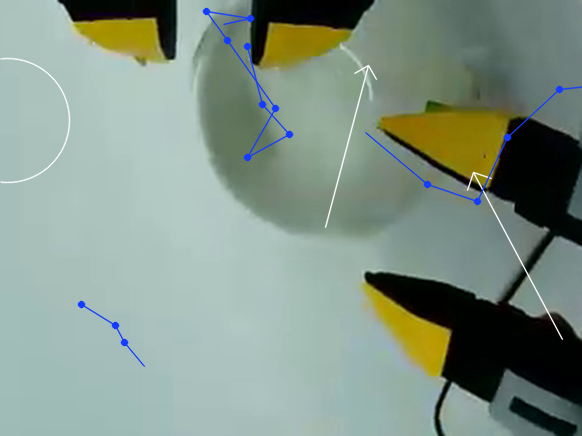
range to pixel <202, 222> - 20.3cm.
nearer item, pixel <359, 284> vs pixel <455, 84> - Pixel <455, 84>.
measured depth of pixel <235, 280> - 21.7cm.
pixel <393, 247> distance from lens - 21.7cm.
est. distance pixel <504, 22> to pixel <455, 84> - 5.5cm.
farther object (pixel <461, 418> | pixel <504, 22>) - Pixel <461, 418>.
